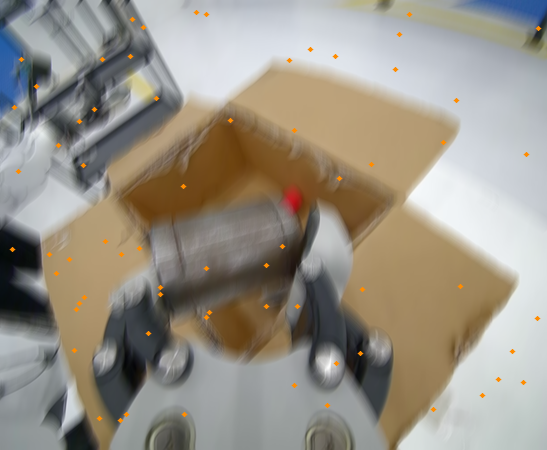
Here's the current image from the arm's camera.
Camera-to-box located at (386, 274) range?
7.7 in.
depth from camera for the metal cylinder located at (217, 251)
3.9 in.
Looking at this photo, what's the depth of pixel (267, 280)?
4.3 in.
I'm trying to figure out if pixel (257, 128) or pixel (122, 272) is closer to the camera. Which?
Pixel (122, 272).
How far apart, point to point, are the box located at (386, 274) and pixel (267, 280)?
5.3 in.
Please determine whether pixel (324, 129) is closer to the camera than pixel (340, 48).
Yes.
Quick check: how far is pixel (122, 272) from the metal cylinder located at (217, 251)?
7.8 in.
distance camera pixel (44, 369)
37.9 in.
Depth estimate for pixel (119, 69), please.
35.1 in.
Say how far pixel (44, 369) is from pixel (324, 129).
66.4 in.
